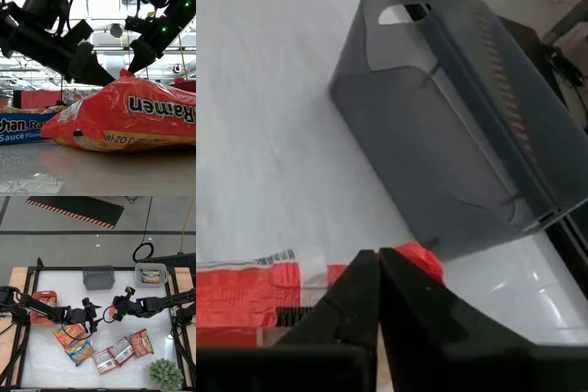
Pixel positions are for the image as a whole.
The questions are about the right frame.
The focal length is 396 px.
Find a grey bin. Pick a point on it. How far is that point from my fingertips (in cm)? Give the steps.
Where the fingertips would meet: at (374, 263), depth ≈ 10.9 cm
Grey bin: at (480, 122), depth ≈ 37.9 cm
Ahead = object depth − fingertip depth = 37.9 − 10.9 = 27.0 cm
Right of the fingertips ≈ 12.9 cm
Down from the fingertips ≈ -8.9 cm
Distance = √(ahead² + right² + down²) = √(27.0² + 12.9² + (-8.9)²) = 31.2 cm
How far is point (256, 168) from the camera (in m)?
0.26
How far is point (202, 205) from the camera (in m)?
0.24
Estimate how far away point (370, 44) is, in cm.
27.2
